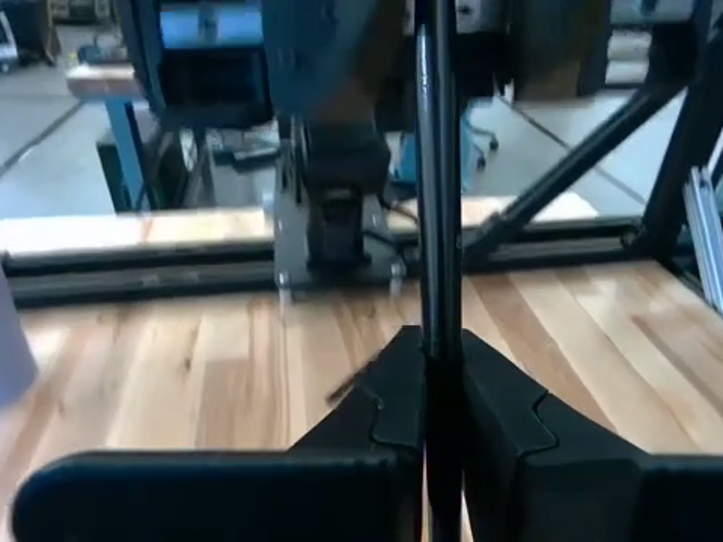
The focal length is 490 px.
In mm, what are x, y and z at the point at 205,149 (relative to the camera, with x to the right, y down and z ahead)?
(-753, -589, 2425)

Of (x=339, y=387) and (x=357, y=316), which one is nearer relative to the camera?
(x=339, y=387)

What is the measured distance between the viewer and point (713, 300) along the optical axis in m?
0.463

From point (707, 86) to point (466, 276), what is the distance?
0.288 meters

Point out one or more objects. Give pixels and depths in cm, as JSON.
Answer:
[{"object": "thin dark paintbrush", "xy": [436, 181], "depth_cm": 8.1}]

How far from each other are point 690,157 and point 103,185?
9.632 ft

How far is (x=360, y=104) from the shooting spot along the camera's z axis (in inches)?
5.39

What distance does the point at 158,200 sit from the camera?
1671 millimetres

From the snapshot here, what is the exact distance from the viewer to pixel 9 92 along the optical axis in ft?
14.133

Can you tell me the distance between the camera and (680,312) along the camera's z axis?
45.7cm

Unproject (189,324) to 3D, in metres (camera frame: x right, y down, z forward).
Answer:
(-0.153, 0.048, 0.445)

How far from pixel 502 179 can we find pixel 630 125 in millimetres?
2509

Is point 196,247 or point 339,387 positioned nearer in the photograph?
point 339,387

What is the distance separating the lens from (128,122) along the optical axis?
1413mm

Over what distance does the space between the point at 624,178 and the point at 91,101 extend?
2727 millimetres

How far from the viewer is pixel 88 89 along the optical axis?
1.335 m

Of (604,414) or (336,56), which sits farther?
(604,414)

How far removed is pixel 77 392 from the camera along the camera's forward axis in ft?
1.239
